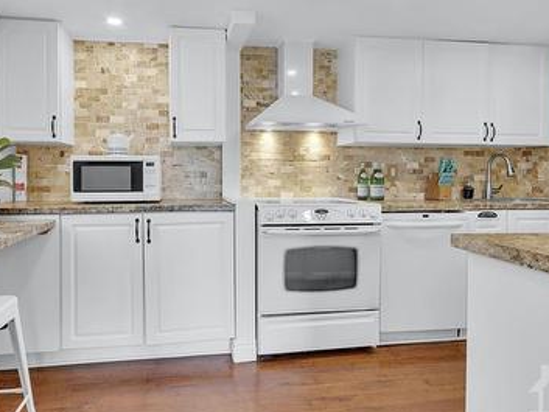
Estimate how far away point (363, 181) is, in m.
3.299
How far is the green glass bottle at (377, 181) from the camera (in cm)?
325.6
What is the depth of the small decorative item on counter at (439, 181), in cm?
342.7
